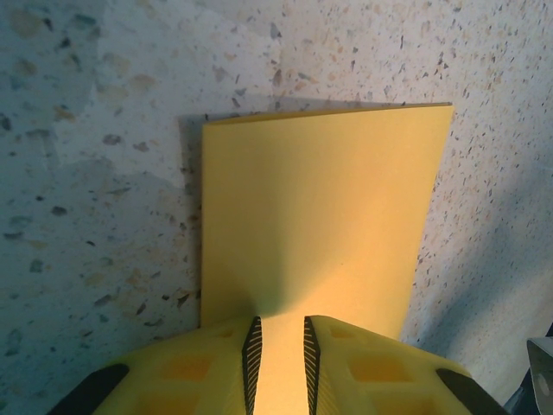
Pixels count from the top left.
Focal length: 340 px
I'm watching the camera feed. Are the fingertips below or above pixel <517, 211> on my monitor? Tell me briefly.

In the image, the fingertips are below pixel <517, 211>.

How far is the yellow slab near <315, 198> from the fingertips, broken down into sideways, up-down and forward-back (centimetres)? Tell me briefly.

The yellow slab near <315, 198> is 0.9 centimetres to the right, 3.5 centimetres up and 1.1 centimetres forward.

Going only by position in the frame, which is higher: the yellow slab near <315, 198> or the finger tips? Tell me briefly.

The yellow slab near <315, 198> is higher in the frame.

